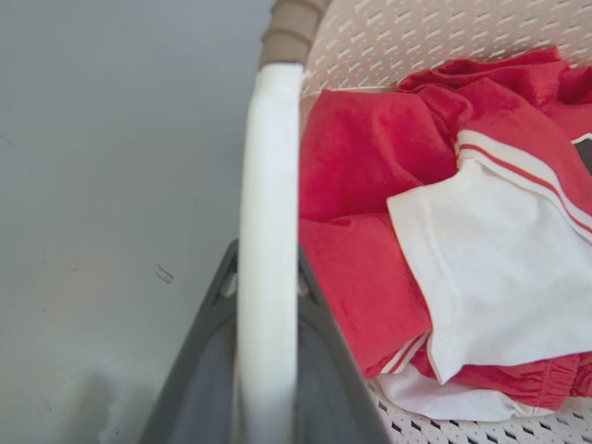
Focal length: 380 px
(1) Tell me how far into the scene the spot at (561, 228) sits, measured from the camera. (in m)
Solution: 0.156
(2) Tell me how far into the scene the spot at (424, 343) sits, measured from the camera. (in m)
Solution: 0.166
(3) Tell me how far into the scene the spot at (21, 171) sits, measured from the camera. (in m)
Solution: 0.335
